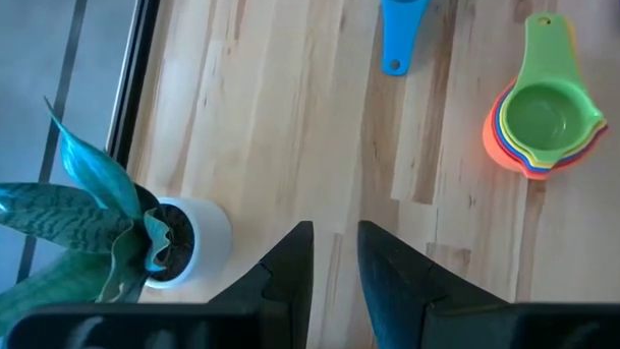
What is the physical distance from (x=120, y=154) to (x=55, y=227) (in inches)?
9.05

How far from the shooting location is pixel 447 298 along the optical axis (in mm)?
60

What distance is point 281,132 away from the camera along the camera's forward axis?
16.09 inches

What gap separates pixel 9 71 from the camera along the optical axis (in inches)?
71.00

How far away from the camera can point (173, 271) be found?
0.34 meters

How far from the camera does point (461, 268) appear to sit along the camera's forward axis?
33.7cm

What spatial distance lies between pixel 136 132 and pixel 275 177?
22.2cm

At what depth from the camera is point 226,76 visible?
1.442ft

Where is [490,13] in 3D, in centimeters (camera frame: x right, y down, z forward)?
(19.8, -17.7, 36.2)

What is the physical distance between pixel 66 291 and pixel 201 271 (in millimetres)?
128

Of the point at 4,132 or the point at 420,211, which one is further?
the point at 4,132

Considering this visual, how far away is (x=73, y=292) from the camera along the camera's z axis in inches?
9.98

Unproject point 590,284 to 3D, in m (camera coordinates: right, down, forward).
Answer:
(0.264, 0.103, 0.307)

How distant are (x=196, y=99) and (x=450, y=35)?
32.5cm

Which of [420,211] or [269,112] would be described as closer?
[420,211]

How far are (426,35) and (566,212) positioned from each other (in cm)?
23.6

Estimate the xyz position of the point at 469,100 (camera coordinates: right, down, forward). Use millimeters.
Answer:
(173, -80, 356)

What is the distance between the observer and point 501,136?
11.39 inches

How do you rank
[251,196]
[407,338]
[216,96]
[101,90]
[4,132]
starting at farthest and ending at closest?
[4,132]
[101,90]
[216,96]
[251,196]
[407,338]

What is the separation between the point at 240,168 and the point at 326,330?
0.711 feet

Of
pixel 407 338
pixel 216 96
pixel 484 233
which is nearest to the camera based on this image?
pixel 407 338

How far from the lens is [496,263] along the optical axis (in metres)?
0.33

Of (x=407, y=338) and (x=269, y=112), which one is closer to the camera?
(x=407, y=338)
